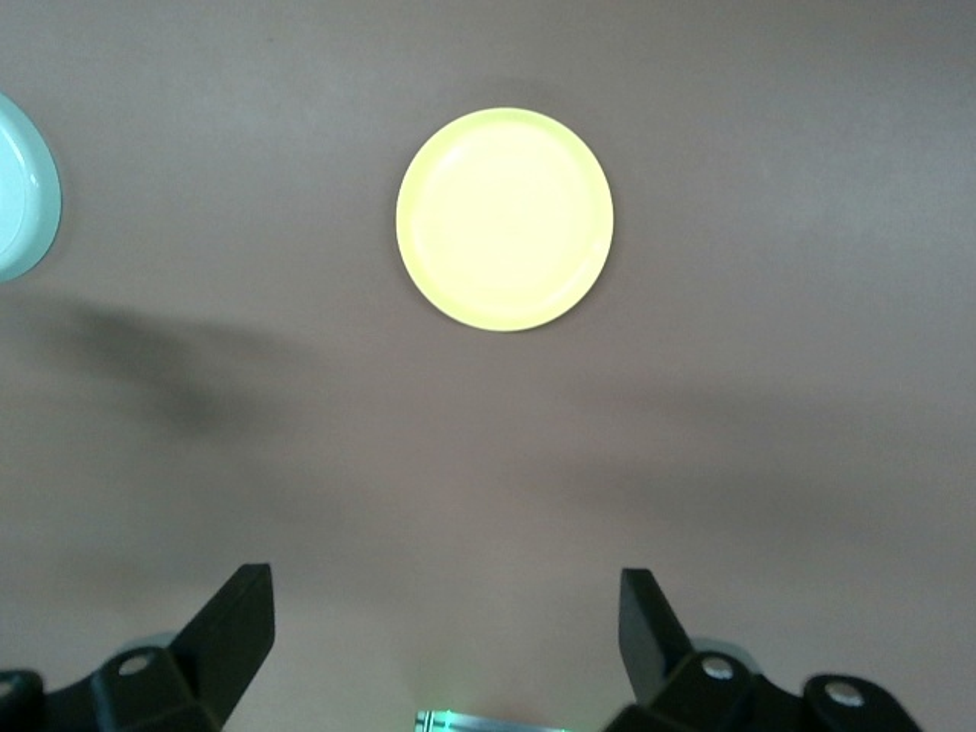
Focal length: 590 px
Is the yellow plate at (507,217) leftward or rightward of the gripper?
right
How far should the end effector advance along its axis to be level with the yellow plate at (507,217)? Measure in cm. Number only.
36.9
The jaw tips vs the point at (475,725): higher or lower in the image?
higher
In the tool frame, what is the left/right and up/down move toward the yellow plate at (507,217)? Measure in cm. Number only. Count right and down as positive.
2.7, -14.9
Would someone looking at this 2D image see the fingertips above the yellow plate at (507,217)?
no
